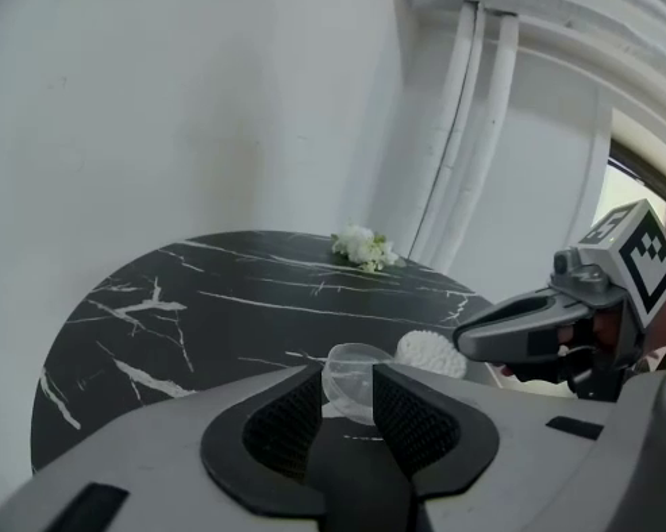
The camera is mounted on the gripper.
sensor-to-point at 197,403 distance: 0.064 m
closer: the point at 377,323 or the point at 451,128: the point at 377,323
depth reading for the point at 377,203: 1.029 m
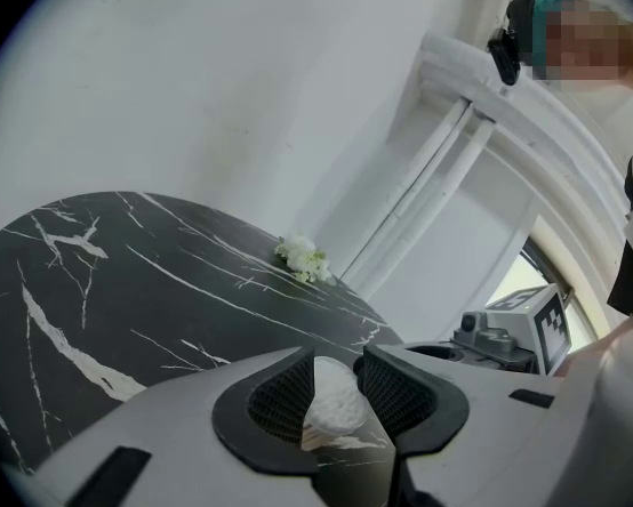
sensor-to-point at 313,103 distance: 0.459 m
closer: the point at 326,349 or the point at 218,345: the point at 218,345
depth reading for the point at 387,307: 0.924 m
